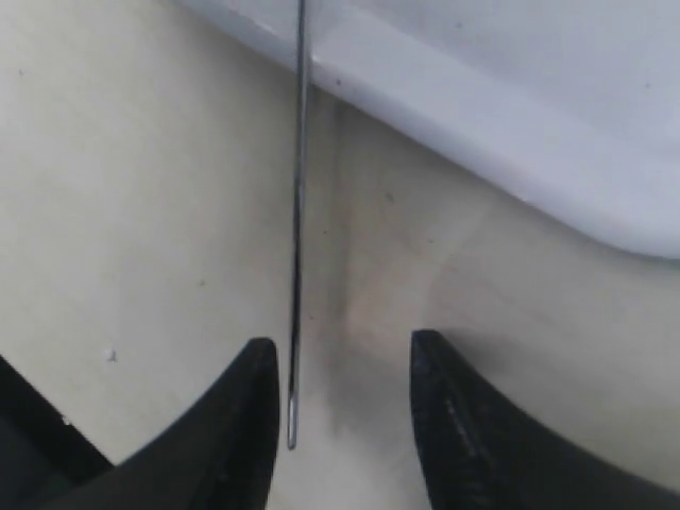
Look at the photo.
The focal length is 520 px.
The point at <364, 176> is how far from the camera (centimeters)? 12 centimeters.
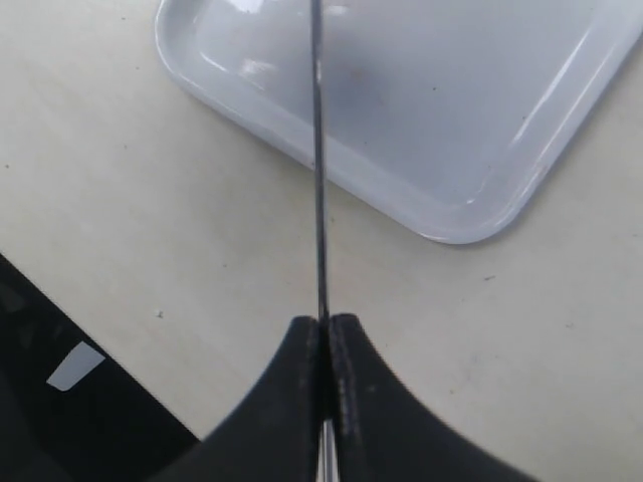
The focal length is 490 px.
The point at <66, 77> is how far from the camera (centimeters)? 26 centimeters.
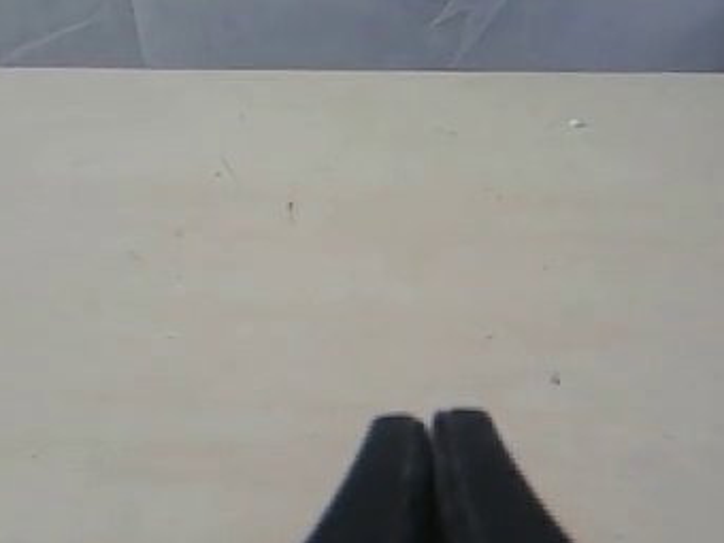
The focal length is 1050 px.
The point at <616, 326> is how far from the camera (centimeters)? 47 centimeters.
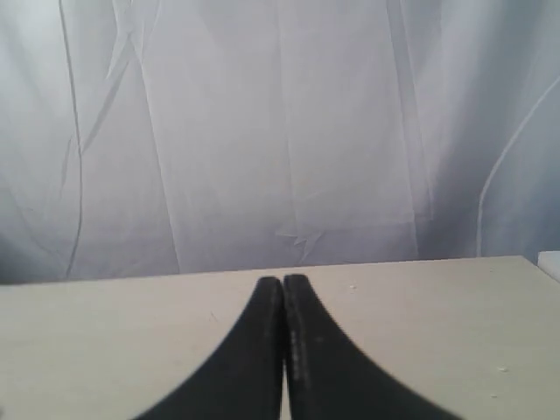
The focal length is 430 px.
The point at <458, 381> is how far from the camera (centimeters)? 46 centimeters.
